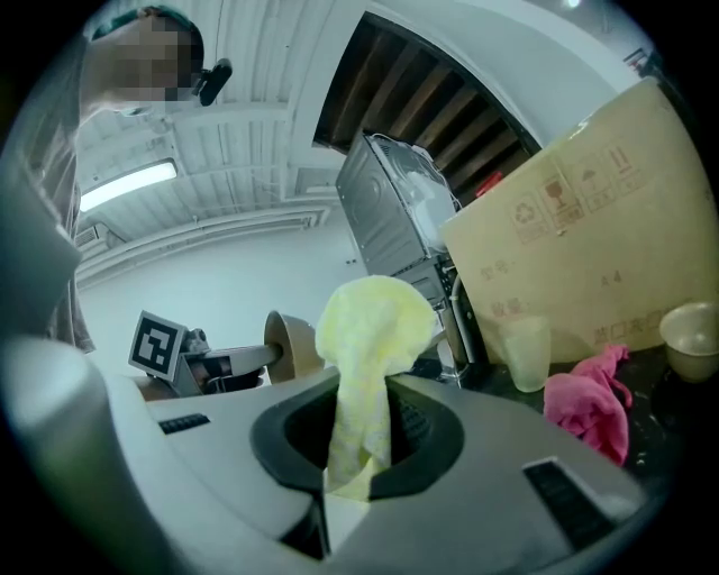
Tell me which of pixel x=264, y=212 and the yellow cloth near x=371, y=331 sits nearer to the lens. The yellow cloth near x=371, y=331.
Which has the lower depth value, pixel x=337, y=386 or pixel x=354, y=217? Pixel x=337, y=386.
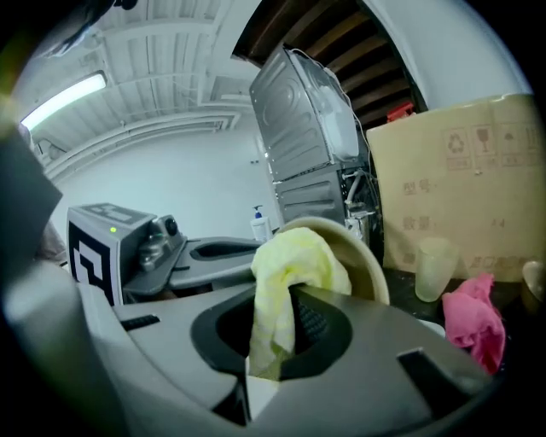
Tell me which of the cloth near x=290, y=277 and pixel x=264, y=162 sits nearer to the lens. The cloth near x=290, y=277.
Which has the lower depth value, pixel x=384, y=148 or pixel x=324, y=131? Pixel x=384, y=148.
